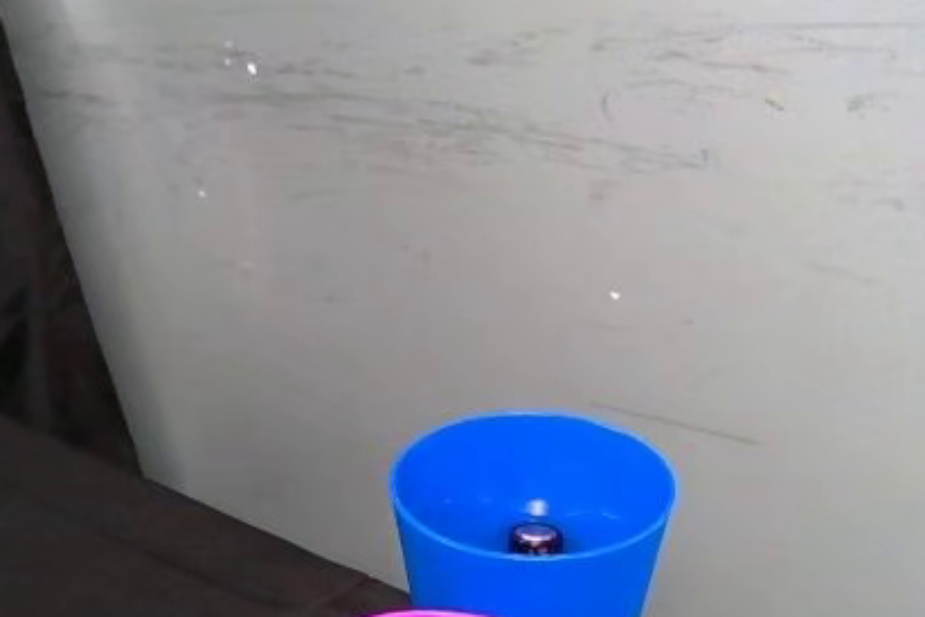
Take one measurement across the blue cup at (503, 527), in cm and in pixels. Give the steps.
True size ≈ 6.1 cm
Opposite edges: (392, 494), (651, 571)
Size in pixels = √((651 − 392)² + (571 − 494)²) = 270 px
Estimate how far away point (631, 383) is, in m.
0.645
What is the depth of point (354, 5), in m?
0.640
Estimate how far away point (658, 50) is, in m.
0.529
